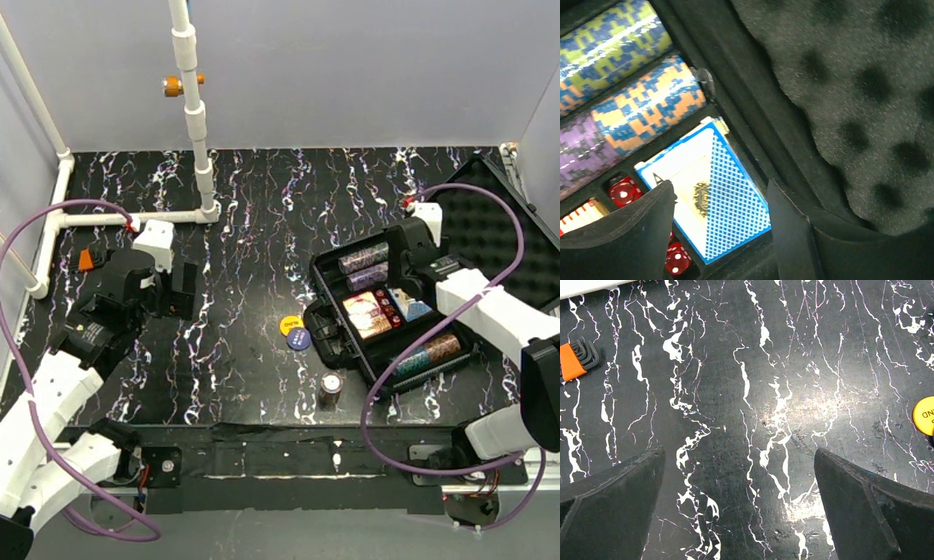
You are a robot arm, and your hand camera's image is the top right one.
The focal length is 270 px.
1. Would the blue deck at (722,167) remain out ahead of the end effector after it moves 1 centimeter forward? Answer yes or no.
yes
